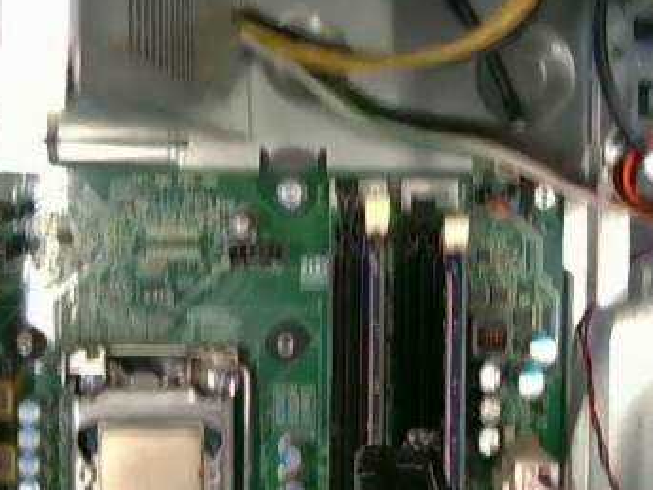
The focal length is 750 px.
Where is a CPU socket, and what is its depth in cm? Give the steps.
Position in the image: (158, 441)
Edges: (74, 461), (237, 457)
Apparent size = sqrt((237 - 74)**2 + (461 - 457)**2) = 163 px
True size ~ 4.6 cm
Depth = focal length * true size / apparent size = 750 * 4.6 / 163 = 21.2 cm
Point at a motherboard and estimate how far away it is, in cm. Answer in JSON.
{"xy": [23, 381], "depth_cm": 21.4}
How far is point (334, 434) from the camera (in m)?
0.21
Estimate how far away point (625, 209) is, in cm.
20.3
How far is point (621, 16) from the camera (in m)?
0.22
